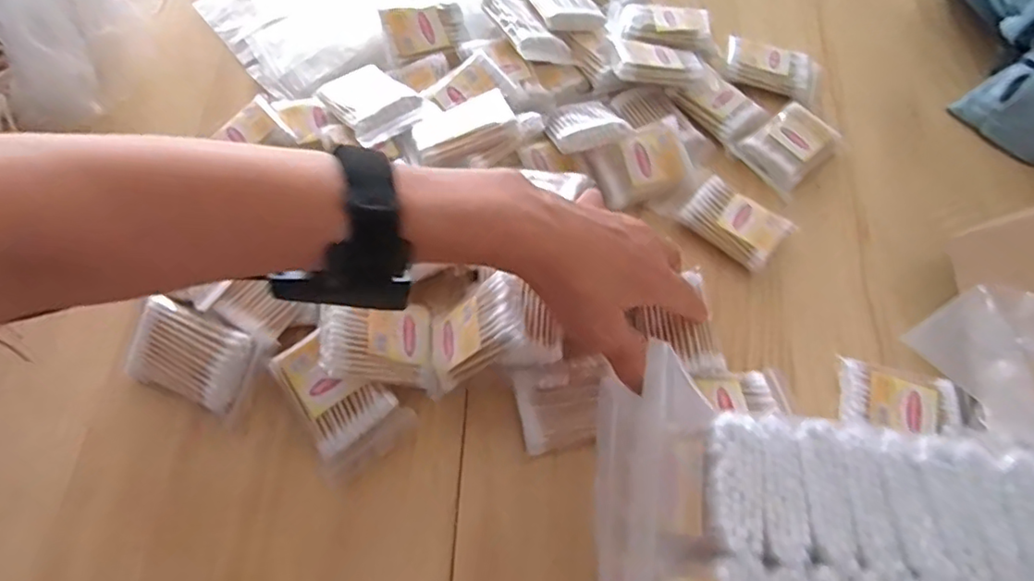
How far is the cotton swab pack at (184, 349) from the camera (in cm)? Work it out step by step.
Edge pixels: (134, 330), (252, 380)
Real span ≈ 8.3 cm
Apparent span = √((252 − 134)² + (380 − 330)²) = 128 px
Focal length ≈ 590 px
Depth = focal length × real span / apparent span = 590 × 8.3 / 128 = 38.3 cm
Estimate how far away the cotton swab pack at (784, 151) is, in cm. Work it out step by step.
Edge pixels: (814, 114), (758, 175)
Real span ≈ 7.0 cm
Apparent span = √((814 − 758)² + (175 − 114)²) = 83 px
Depth = focal length × real span / apparent span = 590 × 7.0 / 83 = 49.8 cm
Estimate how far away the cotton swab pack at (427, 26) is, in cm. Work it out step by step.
Edge pixels: (384, 30), (465, 30)
Real span ≈ 7.0 cm
Apparent span = 465 − 384 = 81 px
Depth = focal length × real span / apparent span = 590 × 7.0 / 81 = 51.0 cm
